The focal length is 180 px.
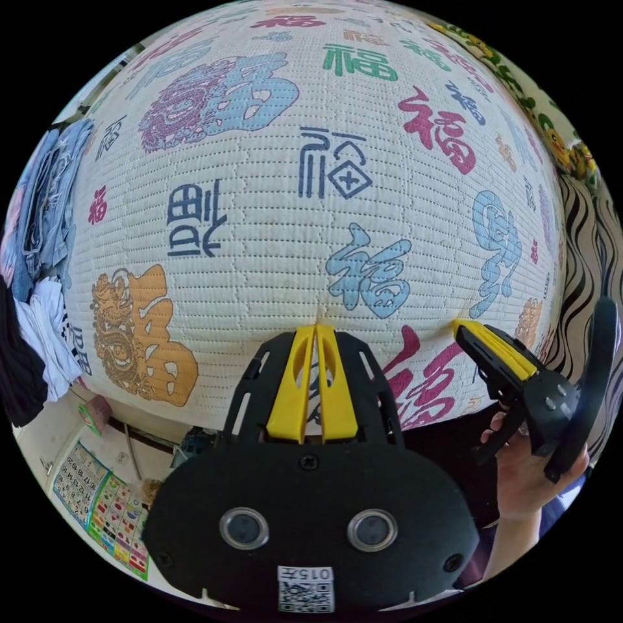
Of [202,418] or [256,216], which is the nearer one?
[256,216]

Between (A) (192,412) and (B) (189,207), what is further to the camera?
(A) (192,412)

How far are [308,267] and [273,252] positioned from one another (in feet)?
0.114

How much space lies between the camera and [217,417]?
20.7 centimetres

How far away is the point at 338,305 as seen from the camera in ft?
0.584

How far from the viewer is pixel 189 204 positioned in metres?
0.129

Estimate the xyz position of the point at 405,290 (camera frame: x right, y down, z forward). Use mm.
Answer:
(96, -30, 179)

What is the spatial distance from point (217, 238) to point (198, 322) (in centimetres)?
8.8

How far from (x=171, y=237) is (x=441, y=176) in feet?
0.984

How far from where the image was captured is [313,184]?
5.39 inches

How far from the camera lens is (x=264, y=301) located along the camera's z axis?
0.555 feet

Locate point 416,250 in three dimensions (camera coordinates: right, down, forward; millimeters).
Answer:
(107, -71, 165)

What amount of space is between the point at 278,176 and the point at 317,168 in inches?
1.41

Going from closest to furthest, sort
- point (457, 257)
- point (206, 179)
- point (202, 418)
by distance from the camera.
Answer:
point (206, 179)
point (457, 257)
point (202, 418)

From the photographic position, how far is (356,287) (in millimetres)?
174

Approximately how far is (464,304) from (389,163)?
19.3 cm

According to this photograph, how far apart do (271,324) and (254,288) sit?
39mm

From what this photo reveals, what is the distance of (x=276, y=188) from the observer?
0.135 metres

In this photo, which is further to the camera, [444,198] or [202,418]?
[202,418]

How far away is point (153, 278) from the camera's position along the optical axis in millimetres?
148

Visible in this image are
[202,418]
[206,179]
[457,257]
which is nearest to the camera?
[206,179]

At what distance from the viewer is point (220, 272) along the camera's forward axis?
156 mm

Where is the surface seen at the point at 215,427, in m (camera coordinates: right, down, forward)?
(-0.143, 0.158, 0.213)
